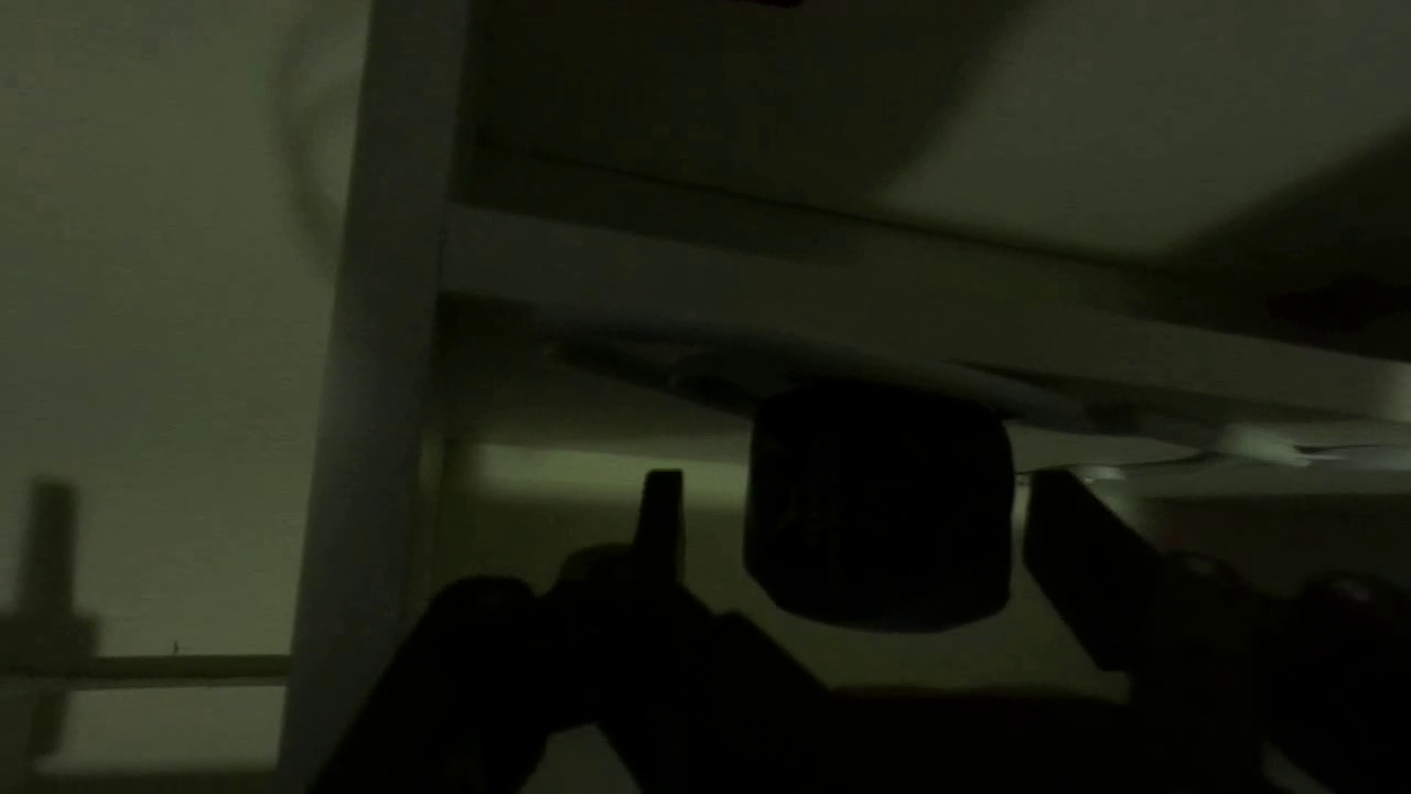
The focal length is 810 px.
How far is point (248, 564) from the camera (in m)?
0.460
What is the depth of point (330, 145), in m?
0.472
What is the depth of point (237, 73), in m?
0.444
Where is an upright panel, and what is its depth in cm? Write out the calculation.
Location: (376, 386)
Edges: (323, 387), (425, 399)
Size in pixels = √((425 - 323)² + (399 - 387)²) = 103 px
Actual size ≈ 1.2 cm
Depth = focal length × actual size / size in pixels = 810 × 1.2 / 103 = 9.4 cm
